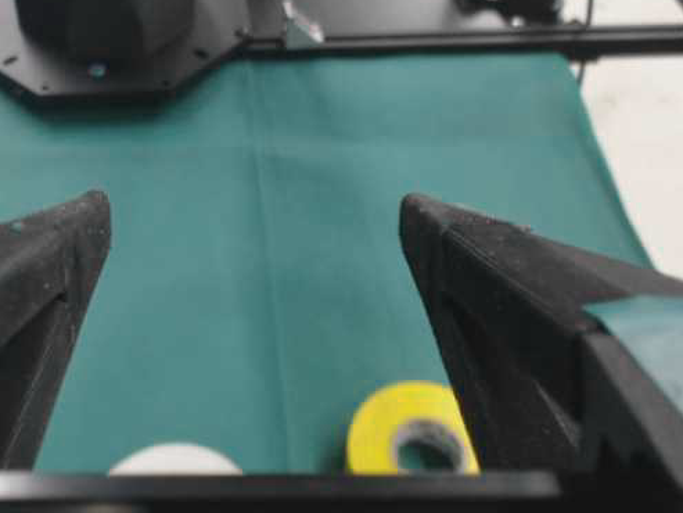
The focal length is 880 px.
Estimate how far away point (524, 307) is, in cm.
11.1
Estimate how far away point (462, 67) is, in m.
0.652
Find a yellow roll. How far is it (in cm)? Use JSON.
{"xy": [412, 433], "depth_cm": 42.7}
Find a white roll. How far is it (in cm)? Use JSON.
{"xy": [176, 459], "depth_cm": 40.1}
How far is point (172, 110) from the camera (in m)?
0.605
